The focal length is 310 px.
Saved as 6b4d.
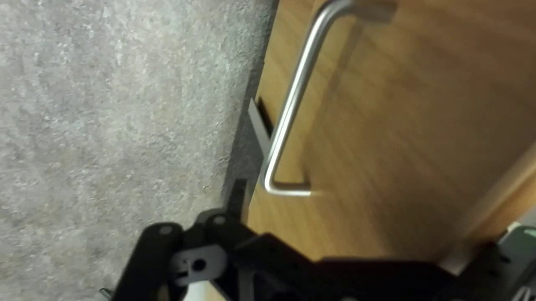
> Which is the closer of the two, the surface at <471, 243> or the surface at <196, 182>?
surface at <471, 243>
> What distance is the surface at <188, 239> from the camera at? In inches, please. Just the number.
4
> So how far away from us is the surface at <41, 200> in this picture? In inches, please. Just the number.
42
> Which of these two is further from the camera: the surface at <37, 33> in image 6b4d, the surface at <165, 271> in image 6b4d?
surface at <37, 33> in image 6b4d
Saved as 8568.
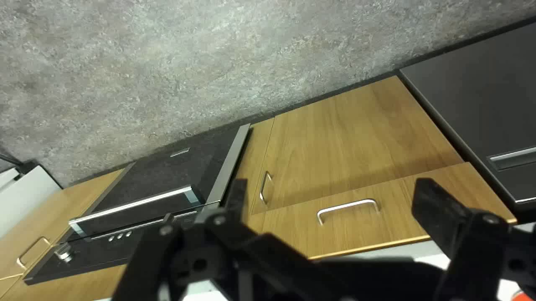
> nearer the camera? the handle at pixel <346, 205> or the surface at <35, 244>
handle at pixel <346, 205>
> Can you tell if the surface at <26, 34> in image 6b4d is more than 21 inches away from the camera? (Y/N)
Y
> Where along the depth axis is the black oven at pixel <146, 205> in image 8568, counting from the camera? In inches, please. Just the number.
33
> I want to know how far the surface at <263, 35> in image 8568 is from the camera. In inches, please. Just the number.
45
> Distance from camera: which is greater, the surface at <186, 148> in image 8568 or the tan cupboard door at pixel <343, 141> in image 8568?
surface at <186, 148> in image 8568
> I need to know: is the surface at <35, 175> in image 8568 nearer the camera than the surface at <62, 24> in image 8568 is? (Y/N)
N
